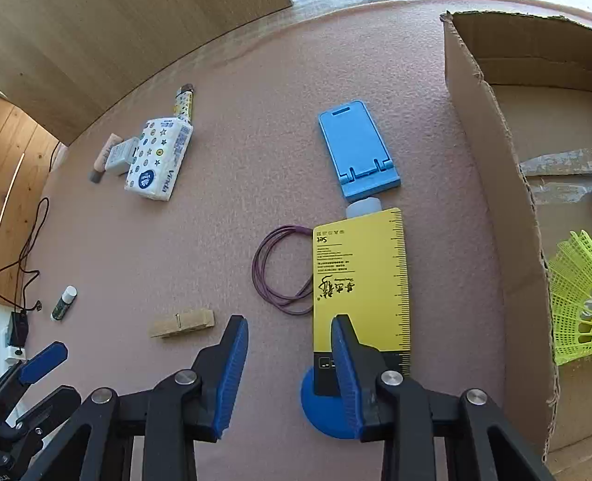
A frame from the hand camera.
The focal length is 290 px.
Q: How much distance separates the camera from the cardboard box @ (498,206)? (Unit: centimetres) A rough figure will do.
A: That's 12 centimetres.
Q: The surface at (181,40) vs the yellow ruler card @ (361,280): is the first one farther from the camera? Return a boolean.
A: True
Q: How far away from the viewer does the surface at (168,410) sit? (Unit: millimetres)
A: Its depth is about 60 millimetres.
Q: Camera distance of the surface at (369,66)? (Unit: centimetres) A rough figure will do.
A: About 20 centimetres from the camera.
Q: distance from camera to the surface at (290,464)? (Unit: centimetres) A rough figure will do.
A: I'd say 14 centimetres.
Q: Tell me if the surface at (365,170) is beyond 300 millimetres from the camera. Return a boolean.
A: False
